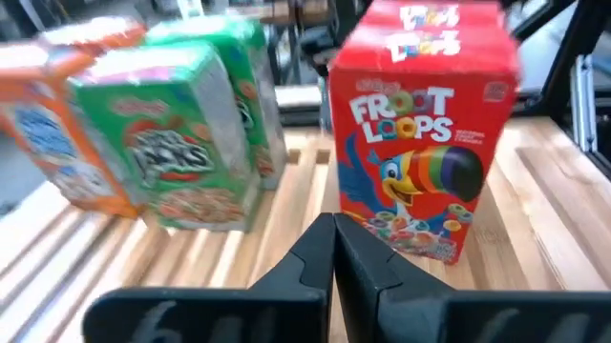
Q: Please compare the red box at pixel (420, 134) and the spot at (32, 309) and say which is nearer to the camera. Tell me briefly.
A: Closer: the red box at pixel (420, 134)
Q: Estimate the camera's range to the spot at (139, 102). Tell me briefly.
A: Looks like 16 centimeters.
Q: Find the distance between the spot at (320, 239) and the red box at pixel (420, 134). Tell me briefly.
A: Somewhere around 8 centimeters.
